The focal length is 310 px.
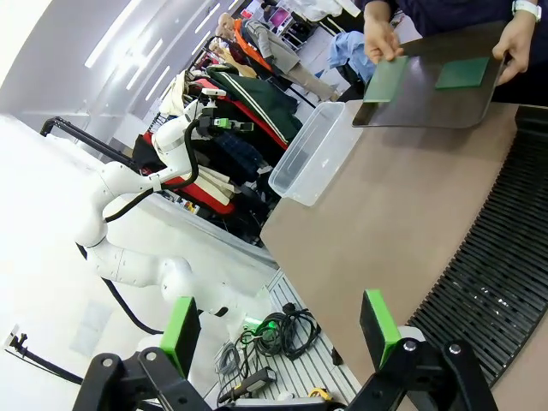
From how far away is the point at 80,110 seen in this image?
318.0cm

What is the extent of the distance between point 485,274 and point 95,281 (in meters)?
2.174

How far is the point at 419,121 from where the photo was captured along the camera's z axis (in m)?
0.560

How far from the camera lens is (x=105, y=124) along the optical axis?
468.9cm

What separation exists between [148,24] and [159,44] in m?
1.325

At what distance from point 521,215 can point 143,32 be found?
4.659m

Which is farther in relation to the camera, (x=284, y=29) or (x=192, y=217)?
(x=284, y=29)

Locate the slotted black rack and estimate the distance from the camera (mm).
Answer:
[505,248], 346 mm

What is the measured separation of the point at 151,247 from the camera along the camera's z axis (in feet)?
6.278

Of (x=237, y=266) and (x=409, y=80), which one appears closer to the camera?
(x=409, y=80)

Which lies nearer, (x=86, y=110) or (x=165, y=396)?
(x=165, y=396)

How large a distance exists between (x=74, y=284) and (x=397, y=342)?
2.279 m

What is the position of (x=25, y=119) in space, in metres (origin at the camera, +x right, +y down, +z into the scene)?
(-2.121, -0.785, 1.920)

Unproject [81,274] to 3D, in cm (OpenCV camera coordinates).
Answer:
(-132.8, 43.1, 180.8)

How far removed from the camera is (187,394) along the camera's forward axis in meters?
0.090

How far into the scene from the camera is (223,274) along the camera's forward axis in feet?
6.878

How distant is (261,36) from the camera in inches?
113.39

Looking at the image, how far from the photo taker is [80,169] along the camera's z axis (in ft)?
5.508
